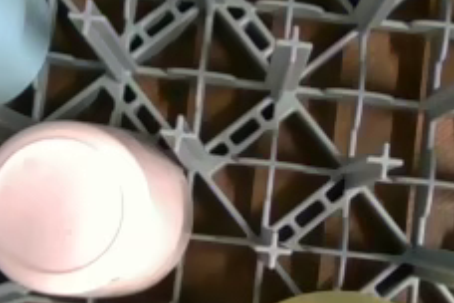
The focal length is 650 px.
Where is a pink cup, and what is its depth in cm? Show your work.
Location: (82, 202)
Edges: (82, 124), (82, 296)
Apparent size = 296 - 124 = 172 px
True size ≈ 5.6 cm
Distance from the camera = focal length · true size / apparent size = 650 · 5.6 / 172 = 21.2 cm
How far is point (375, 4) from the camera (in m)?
0.29
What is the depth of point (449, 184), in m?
0.32
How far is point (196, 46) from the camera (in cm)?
31.7
